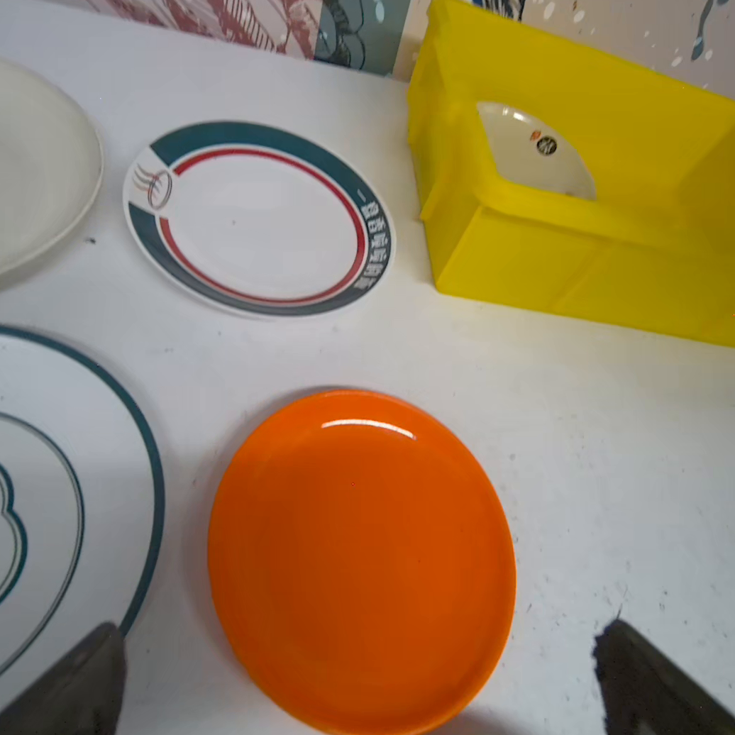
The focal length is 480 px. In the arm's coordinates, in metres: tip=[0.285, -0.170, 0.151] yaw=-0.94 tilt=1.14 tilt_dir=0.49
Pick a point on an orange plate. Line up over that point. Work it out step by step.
Orange plate: pixel (363, 569)
Going straight down, the gripper lands at: (256, 712)
Error right in the picture: about 0.044 m
Error up in the picture: about 0.056 m
Picture right, in the arm's axes = (cos(yaw), sin(yaw)) = (cos(-0.94), sin(-0.94)) = (0.590, -0.808)
Picture up, in the arm's axes = (-sin(yaw), cos(yaw)) = (0.808, 0.590)
Move = error right * picture right + error up * picture up = 0.044 * (0.590, -0.808) + 0.056 * (0.808, 0.590) = (0.071, -0.003) m
New position = tip + move = (0.285, -0.170) + (0.071, -0.003) = (0.356, -0.173) m
Distance to move = sqrt(0.071^2 + (-0.003)^2) = 0.071 m
Lined up to begin with (within 0.02 m)? 0.071 >= 0.02, so no
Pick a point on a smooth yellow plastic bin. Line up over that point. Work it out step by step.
Smooth yellow plastic bin: pixel (704, 250)
Going straight down, the gripper lands at: (256, 712)
Error right in the picture: about 0.254 m
Error up in the picture: about 0.237 m
Picture right, in the arm's axes = (cos(yaw), sin(yaw)) = (cos(-0.94), sin(-0.94)) = (0.590, -0.808)
Picture up, in the arm's axes = (-sin(yaw), cos(yaw)) = (0.808, 0.590)
Move = error right * picture right + error up * picture up = 0.254 * (0.590, -0.808) + 0.237 * (0.808, 0.590) = (0.341, -0.065) m
New position = tip + move = (0.285, -0.170) + (0.341, -0.065) = (0.626, -0.235) m
Distance to move = sqrt(0.341^2 + (-0.065)^2) = 0.347 m
Lined up to begin with (within 0.02 m)? 0.347 >= 0.02, so no
